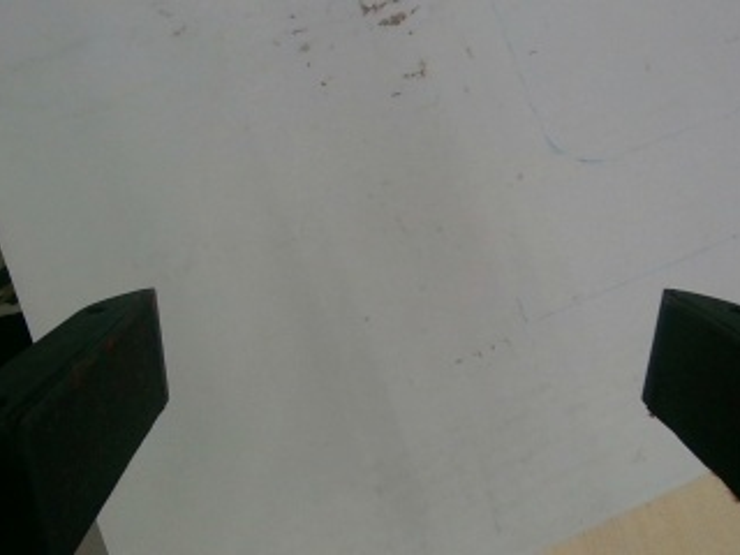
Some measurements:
I need the depth offset of the point at x=389, y=468 relative to the point at x=722, y=331, please. In cm, please. No need to be exact. Leave out the unit.
Answer:
20
